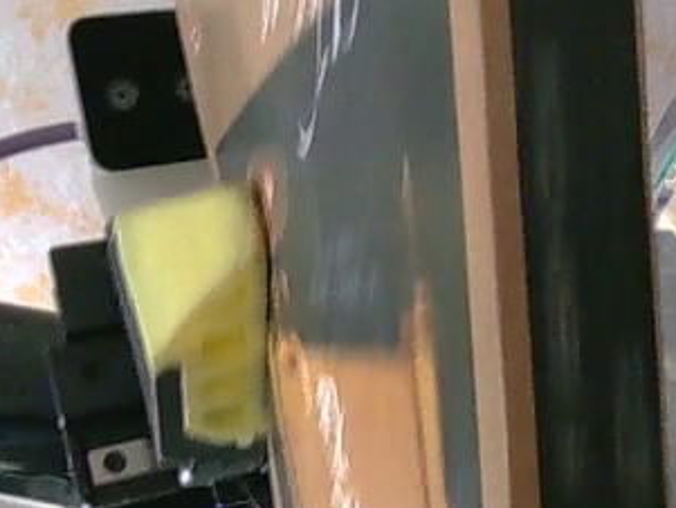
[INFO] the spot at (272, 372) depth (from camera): 7 in
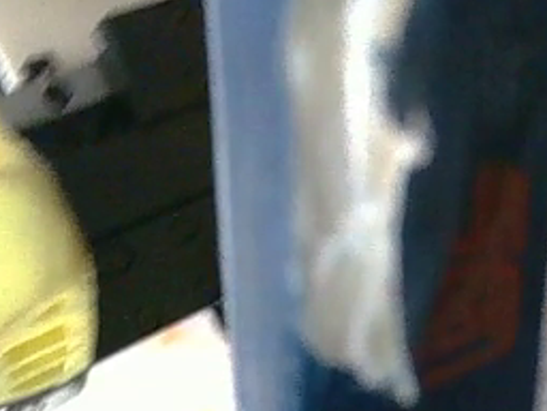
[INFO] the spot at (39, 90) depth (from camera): 8 in
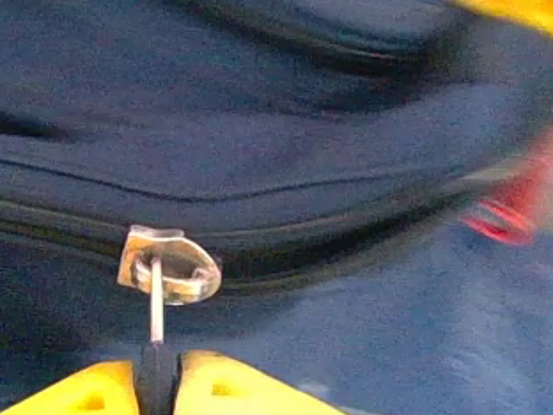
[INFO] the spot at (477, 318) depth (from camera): 10 in
